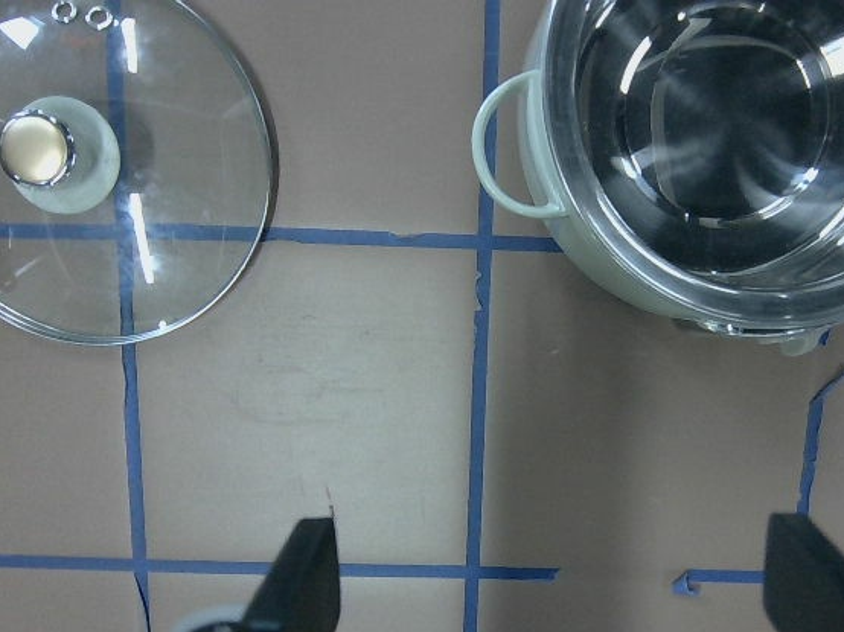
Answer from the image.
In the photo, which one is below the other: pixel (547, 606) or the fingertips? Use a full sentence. In the photo, pixel (547, 606) is below the fingertips.
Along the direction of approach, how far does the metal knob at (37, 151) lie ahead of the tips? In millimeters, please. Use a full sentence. For the fingertips to be even with the metal knob at (37, 151), the arm must advance 256 mm.
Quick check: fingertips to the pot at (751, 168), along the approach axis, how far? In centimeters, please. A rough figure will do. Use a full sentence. Along where the gripper points, the separation between its tips and the pot at (751, 168) is 30 cm.
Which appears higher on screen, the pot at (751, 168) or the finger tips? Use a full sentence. In the picture, the pot at (751, 168) appears higher than the finger tips.
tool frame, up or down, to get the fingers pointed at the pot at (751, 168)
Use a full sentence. To aim directly at the pot at (751, 168), the end effector must shift, in its own frame, up.
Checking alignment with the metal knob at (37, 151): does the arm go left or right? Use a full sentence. Horizontally, the metal knob at (37, 151) is offset from the gripper to the left.
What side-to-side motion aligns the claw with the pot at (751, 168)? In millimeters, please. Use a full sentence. In the left-right direction, the pot at (751, 168) is displaced from the claw by 134 mm to the right.
